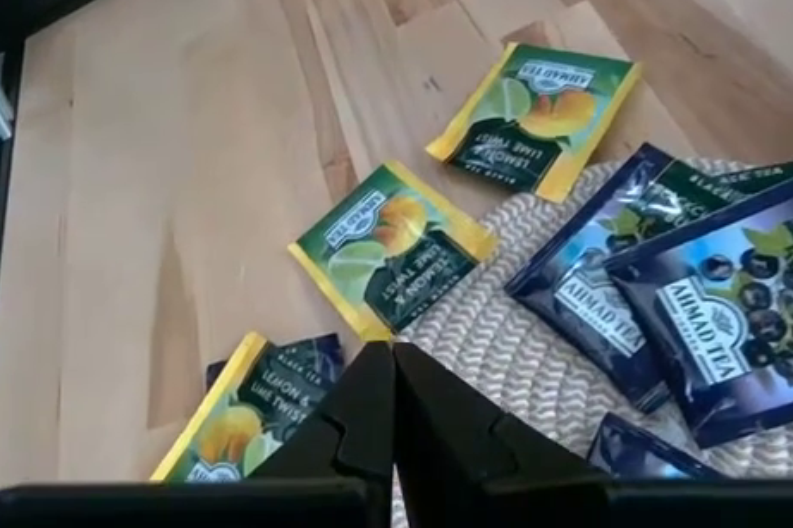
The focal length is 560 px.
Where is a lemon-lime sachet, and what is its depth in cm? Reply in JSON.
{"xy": [394, 243], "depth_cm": 23.8}
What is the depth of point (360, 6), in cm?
32.2
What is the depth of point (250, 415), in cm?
22.6
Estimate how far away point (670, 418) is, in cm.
17.3
